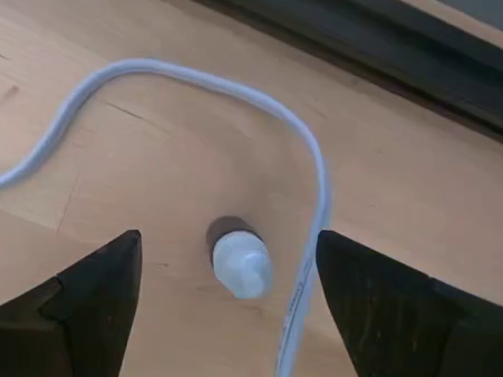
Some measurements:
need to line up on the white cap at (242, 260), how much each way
Right by 0.003 m, then down by 0.003 m.
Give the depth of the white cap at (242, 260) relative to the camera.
0.115 m.
